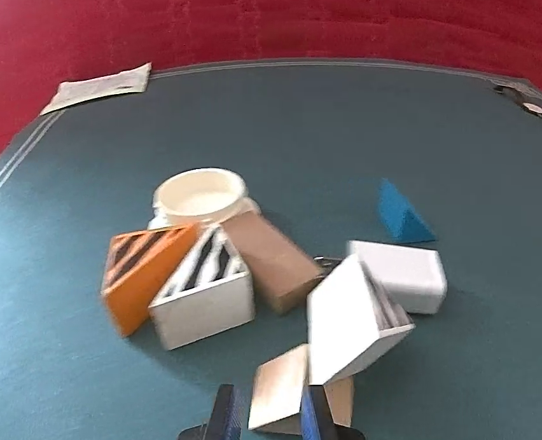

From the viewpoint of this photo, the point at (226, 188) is 22.8 centimetres away.
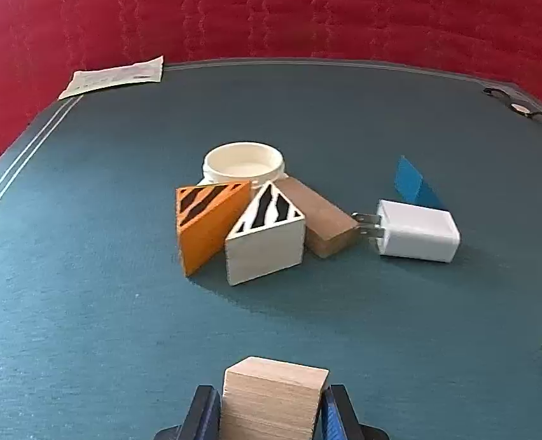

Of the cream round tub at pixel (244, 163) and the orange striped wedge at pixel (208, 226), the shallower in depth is the orange striped wedge.
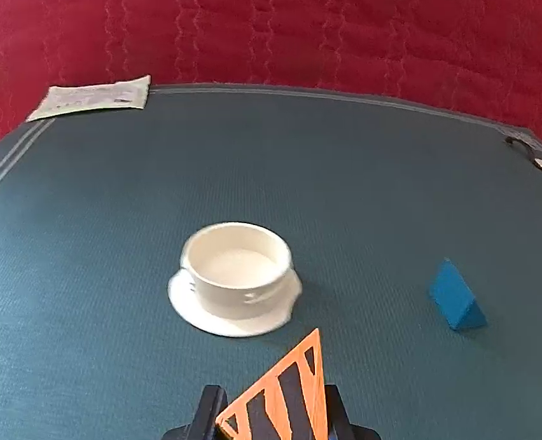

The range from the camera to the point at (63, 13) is 44.9 centimetres.
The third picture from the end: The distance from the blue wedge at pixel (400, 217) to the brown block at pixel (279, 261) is 7.3 centimetres.
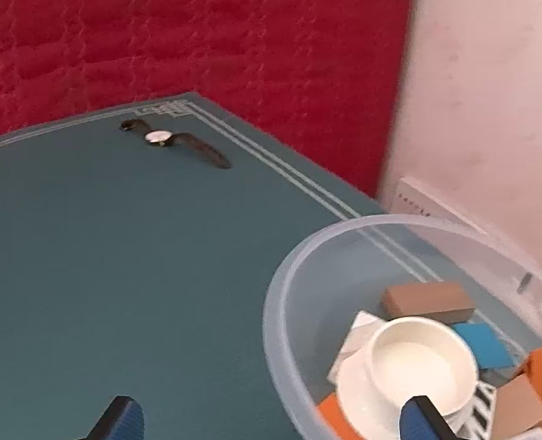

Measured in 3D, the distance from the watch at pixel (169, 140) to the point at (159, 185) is 9.4 centimetres.
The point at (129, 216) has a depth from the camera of 31.1 centimetres.
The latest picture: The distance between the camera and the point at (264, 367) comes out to 20.2 centimetres.
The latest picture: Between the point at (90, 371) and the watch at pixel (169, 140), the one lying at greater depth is the watch at pixel (169, 140).
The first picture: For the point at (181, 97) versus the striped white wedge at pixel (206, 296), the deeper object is the point at (181, 97).
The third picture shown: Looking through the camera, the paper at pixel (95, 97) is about 44.2 centimetres away.
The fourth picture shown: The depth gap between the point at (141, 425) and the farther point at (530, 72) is 50.7 centimetres.
